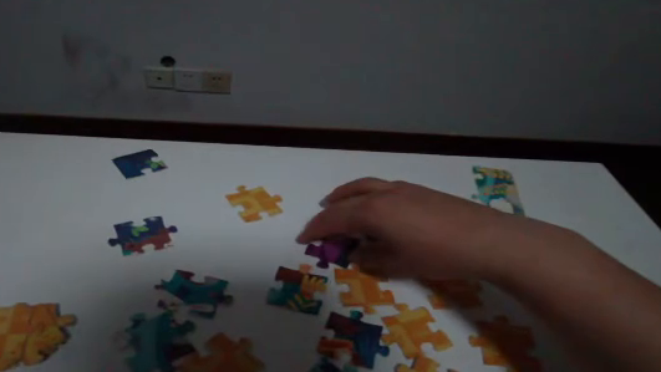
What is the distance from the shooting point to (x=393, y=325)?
12.42 inches

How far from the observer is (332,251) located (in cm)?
35.8

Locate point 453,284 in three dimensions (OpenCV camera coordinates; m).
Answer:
(0.109, 0.118, 0.362)

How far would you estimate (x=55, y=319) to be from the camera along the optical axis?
238 millimetres

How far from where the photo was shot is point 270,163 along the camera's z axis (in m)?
0.435

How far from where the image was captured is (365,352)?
291 millimetres

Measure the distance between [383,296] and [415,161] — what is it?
246 mm

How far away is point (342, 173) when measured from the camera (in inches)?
17.71

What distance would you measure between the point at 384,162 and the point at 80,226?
13.73 inches

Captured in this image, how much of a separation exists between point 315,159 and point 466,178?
17.7cm

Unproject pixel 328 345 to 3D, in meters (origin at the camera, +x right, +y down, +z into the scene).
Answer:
(-0.001, 0.164, 0.287)

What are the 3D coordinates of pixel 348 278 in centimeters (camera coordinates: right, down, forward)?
(1.5, 10.9, 33.9)

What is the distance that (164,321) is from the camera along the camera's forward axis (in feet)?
0.870

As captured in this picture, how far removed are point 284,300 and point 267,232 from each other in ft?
0.290

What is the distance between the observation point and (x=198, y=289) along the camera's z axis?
295mm

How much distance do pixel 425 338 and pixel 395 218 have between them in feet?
0.471

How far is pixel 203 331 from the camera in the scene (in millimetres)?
268
